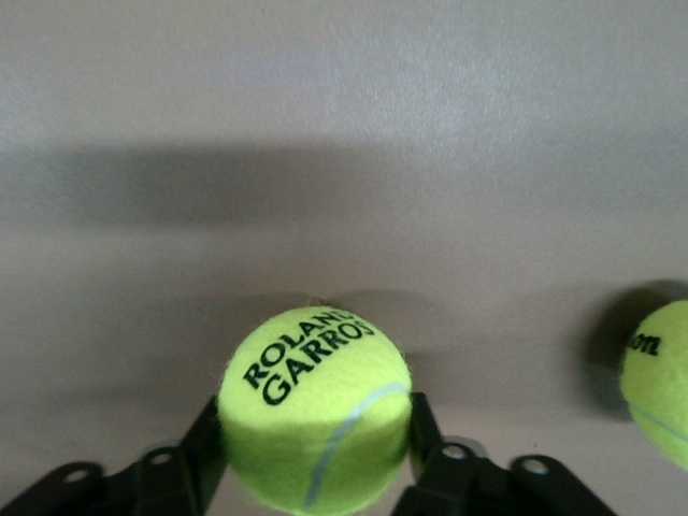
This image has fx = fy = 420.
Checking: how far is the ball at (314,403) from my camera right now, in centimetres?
11.8 cm
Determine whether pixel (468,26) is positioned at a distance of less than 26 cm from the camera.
yes
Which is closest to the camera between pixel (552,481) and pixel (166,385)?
pixel (552,481)
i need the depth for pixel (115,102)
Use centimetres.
14.6 cm
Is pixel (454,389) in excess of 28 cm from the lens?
no
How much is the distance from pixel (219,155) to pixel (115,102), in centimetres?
4.0 cm
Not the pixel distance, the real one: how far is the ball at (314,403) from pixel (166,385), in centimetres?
9.0 cm
